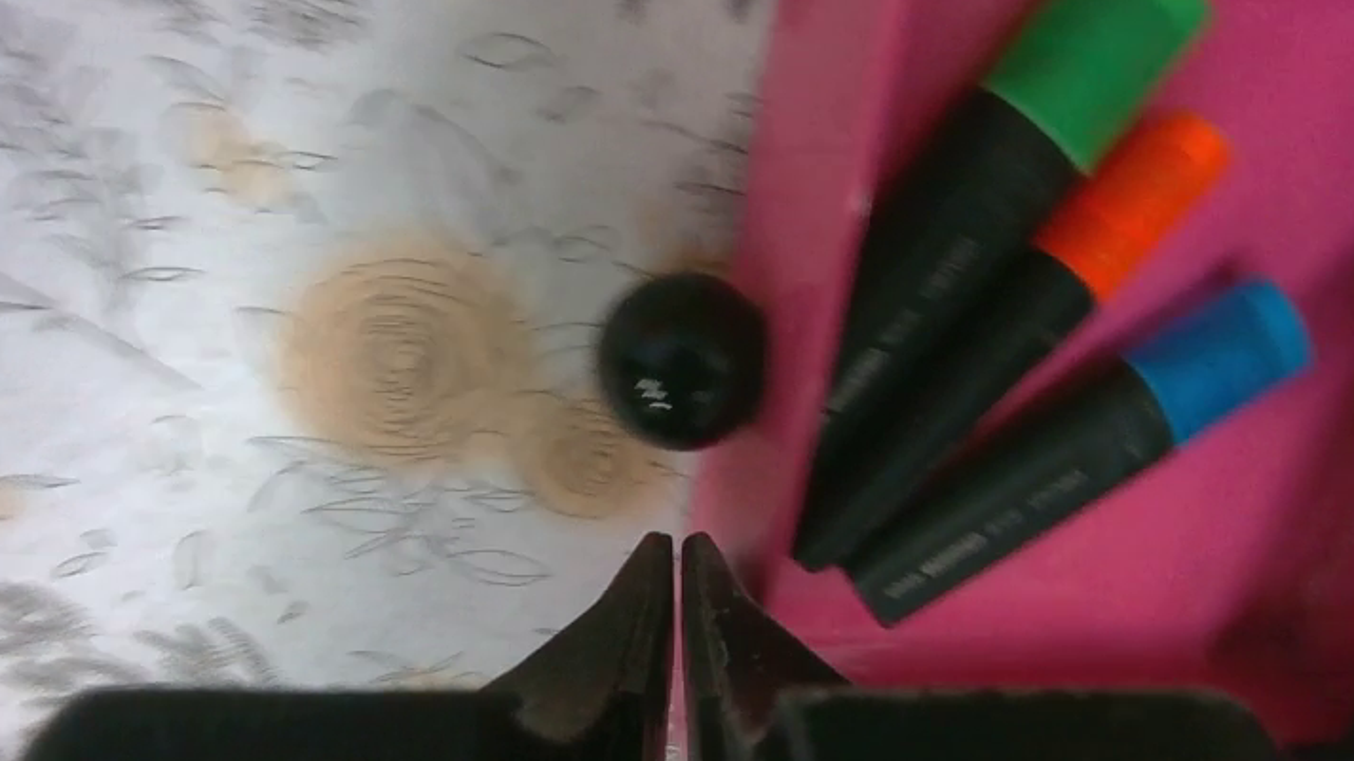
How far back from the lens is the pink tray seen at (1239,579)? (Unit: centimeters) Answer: 22 centimeters
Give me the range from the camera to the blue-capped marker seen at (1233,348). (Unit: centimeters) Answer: 17 centimeters
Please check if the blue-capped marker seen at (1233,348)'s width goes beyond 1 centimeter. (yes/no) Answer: Yes
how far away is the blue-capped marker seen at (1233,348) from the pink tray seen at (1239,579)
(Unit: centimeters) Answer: 8 centimeters
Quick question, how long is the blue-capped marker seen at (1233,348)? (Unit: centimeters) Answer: 11 centimeters
